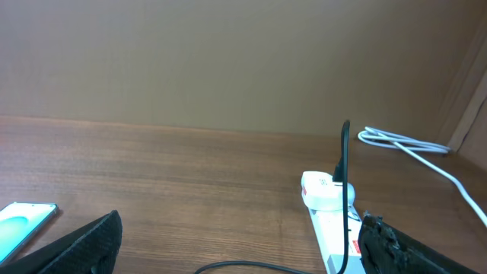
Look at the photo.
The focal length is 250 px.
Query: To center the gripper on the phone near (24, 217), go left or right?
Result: left
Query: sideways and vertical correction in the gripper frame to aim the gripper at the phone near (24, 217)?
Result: 11.3 inches left; 6.3 inches down
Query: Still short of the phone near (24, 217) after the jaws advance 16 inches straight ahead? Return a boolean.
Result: false
